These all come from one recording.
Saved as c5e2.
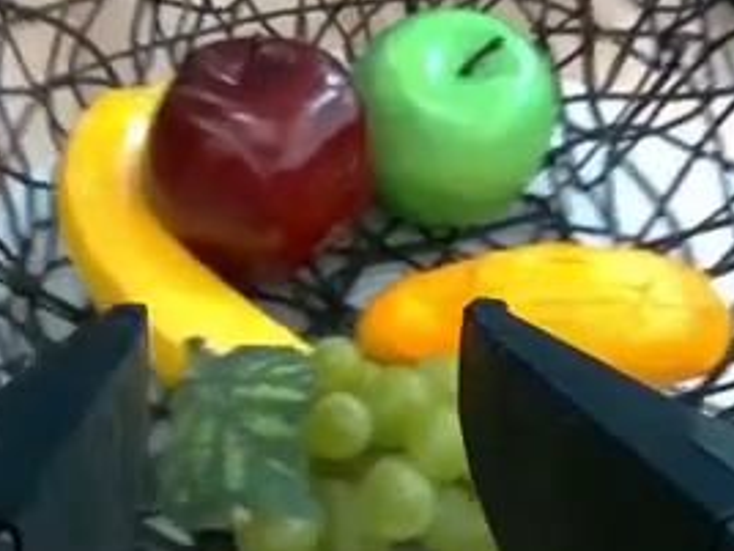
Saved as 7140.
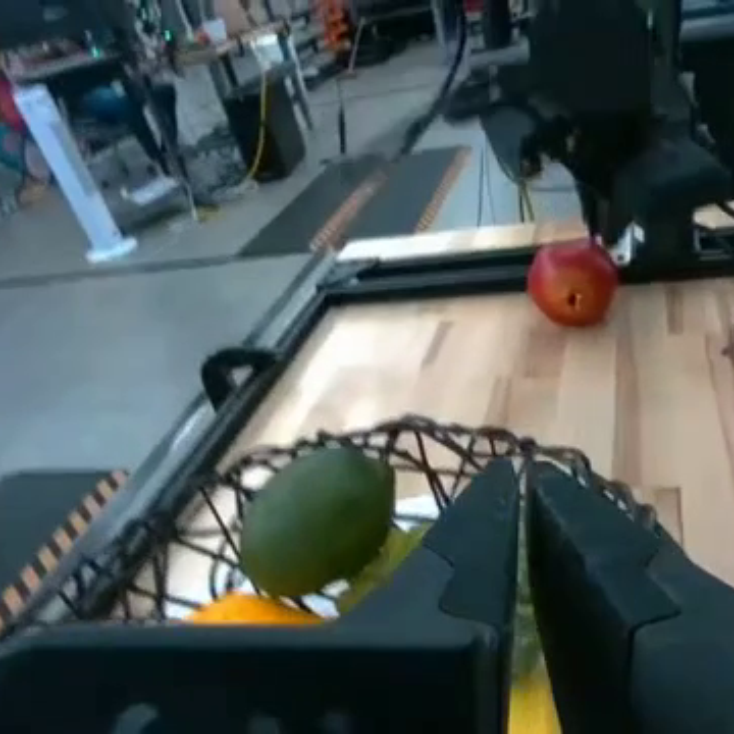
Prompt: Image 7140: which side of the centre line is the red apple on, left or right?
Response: right

